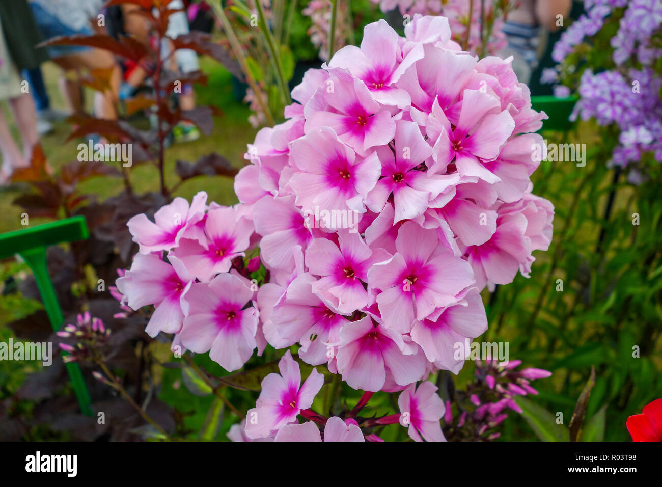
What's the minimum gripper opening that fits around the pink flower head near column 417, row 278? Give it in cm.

3.3

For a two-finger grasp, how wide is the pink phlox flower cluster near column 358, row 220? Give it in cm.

15.3

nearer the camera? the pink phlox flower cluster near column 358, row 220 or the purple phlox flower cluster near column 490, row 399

pink phlox flower cluster

